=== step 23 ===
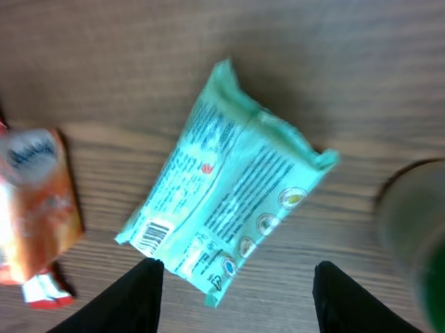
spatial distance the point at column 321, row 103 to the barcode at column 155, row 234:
12 cm
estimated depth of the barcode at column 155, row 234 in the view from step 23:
18 cm
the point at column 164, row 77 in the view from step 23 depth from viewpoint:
17 cm
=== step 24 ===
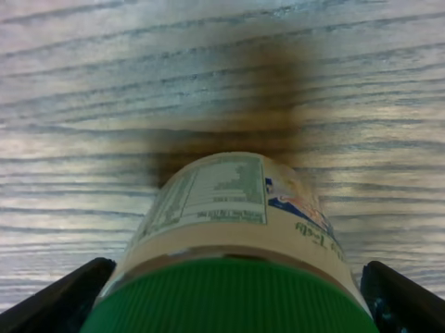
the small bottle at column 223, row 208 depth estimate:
7 cm
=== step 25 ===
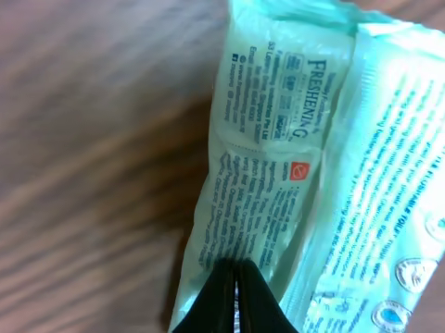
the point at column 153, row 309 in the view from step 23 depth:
9 cm
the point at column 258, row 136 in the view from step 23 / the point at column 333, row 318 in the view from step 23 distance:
8 cm
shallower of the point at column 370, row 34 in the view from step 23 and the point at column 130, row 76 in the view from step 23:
The point at column 370, row 34 in the view from step 23
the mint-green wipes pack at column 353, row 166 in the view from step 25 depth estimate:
9 cm
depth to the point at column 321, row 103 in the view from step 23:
16 cm
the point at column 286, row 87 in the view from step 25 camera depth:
9 cm
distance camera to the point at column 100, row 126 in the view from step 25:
10 cm
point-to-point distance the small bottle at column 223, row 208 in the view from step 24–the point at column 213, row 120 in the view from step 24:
4 cm
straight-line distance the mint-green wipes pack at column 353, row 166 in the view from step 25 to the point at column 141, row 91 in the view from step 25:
7 cm
